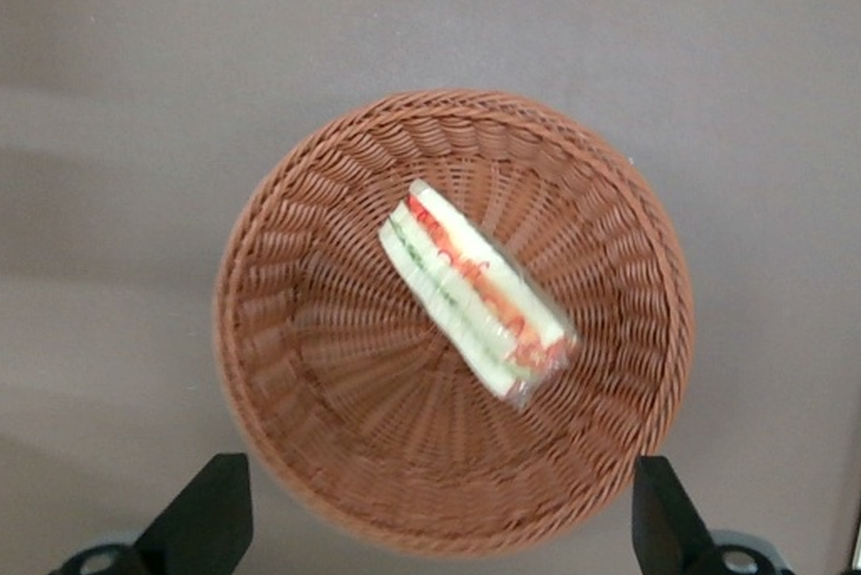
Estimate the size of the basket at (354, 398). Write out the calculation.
True span ~ 29.1 cm
Edge pixels: (216, 323), (690, 323)
Apparent span = 690 - 216 = 474 px
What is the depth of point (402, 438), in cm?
45.2
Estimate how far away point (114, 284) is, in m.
0.45
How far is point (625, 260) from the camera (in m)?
0.42
